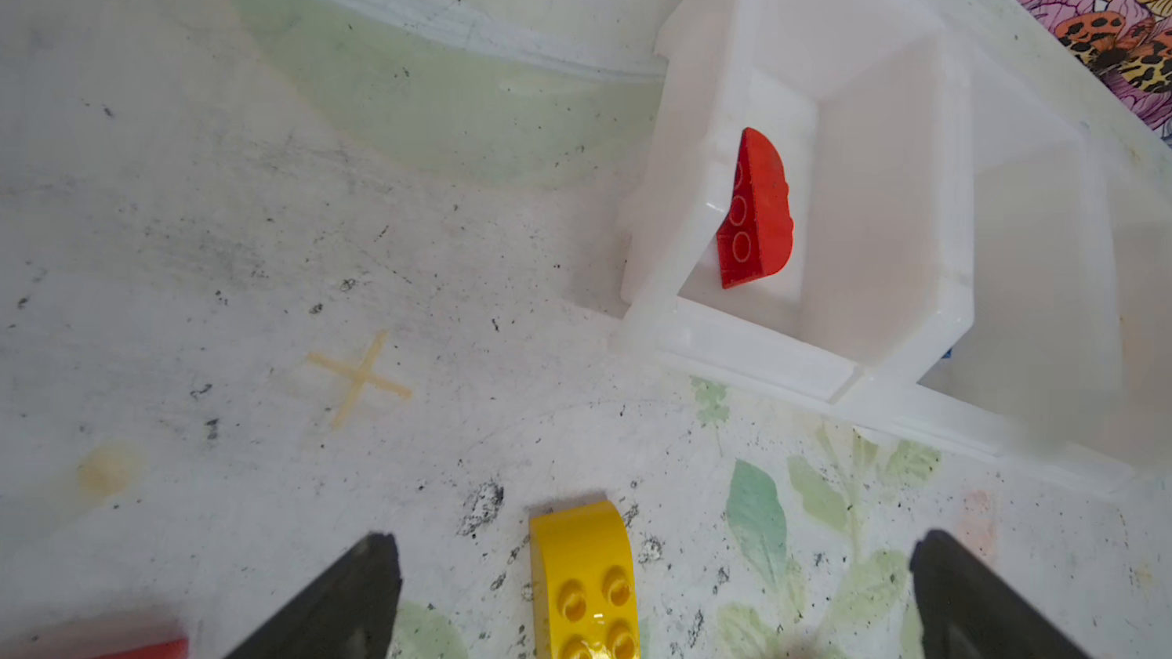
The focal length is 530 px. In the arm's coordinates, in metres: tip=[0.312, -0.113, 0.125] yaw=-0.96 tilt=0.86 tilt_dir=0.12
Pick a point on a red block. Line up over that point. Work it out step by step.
Red block: pixel (752, 235)
Spot straight below the gripper: (503, 496)
Error right in the image ≈ 0.096 m
Error up in the image ≈ 0.099 m
Image right, in the arm's axes = (cos(yaw), sin(yaw)) = (cos(-0.96), sin(-0.96)) = (0.574, -0.819)
Image up, in the arm's axes = (-sin(yaw), cos(yaw)) = (0.819, 0.574)
Move = error right · image right + error up · image up = 0.096 · (0.574, -0.819) + 0.099 · (0.819, 0.574) = (0.136, -0.022) m
Target = tip + move = (0.312, -0.113) + (0.136, -0.022) = (0.448, -0.135) m
Length of the move = √(0.136² + (-0.022)²) = 0.138 m
Lined up already (within 0.02 m)? 0.138 ≥ 0.02, so no
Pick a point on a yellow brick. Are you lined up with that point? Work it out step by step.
Yellow brick: pixel (580, 542)
Spot straight below the gripper: (503, 496)
Error right in the image ≈ 0.024 m
Error up in the image ≈ -0.014 m
Image right, in the arm's axes = (cos(yaw), sin(yaw)) = (cos(-0.96), sin(-0.96)) = (0.574, -0.819)
Image up, in the arm's axes = (-sin(yaw), cos(yaw)) = (0.819, 0.574)
Move = error right · image right + error up · image up = 0.024 · (0.574, -0.819) + (-0.014) · (0.819, 0.574) = (0.002, -0.028) m
Target = tip + move = (0.312, -0.113) + (0.002, -0.028) = (0.314, -0.141) m
Length of the move = √(0.002² + (-0.028)²) = 0.028 m
Lined up (within 0.02 m)? 0.028 ≥ 0.02, so no
